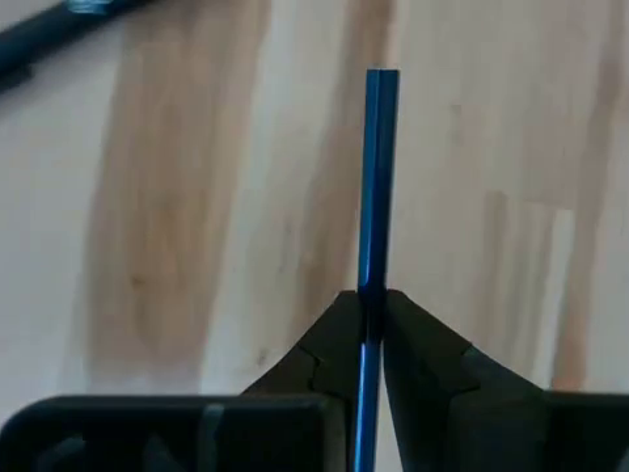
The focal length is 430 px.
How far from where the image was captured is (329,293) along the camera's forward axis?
0.150 meters

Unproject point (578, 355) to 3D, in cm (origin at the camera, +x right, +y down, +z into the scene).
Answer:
(10.6, 4.8, 16.3)

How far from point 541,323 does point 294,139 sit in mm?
118

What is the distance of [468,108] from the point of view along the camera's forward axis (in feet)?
0.518

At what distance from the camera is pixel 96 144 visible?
0.461 ft

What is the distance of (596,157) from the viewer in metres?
0.165

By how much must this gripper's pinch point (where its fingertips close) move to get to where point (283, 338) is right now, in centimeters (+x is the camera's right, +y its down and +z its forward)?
(-2.7, 1.6, 3.9)

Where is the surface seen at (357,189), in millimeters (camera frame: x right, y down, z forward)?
(15, -17, 152)

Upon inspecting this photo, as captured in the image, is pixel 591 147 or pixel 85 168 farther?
pixel 591 147

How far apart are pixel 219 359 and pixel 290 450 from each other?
0.376 feet

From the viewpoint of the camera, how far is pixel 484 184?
15.8 cm

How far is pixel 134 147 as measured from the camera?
0.142 meters

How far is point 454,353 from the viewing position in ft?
0.233

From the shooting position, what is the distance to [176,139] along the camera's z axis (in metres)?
0.144

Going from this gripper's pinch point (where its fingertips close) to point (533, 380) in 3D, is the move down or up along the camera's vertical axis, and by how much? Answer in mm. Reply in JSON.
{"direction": "down", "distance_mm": 37}

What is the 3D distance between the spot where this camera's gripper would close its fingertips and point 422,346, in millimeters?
35

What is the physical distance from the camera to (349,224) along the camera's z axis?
151mm

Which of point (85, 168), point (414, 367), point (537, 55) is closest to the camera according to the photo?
point (414, 367)

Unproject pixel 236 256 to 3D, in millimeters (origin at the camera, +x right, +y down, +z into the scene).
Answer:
(-26, 7, 146)

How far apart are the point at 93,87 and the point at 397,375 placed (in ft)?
0.424

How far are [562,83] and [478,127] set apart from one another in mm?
42

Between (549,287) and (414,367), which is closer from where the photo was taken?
(414,367)

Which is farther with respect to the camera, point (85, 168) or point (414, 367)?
point (85, 168)

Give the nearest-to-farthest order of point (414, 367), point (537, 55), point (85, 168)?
point (414, 367)
point (85, 168)
point (537, 55)

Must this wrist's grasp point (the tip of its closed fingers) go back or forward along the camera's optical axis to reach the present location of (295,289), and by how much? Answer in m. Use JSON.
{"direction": "forward", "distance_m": 0.040}

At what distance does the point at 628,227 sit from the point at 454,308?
0.083 m

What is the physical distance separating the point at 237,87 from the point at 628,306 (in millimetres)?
176
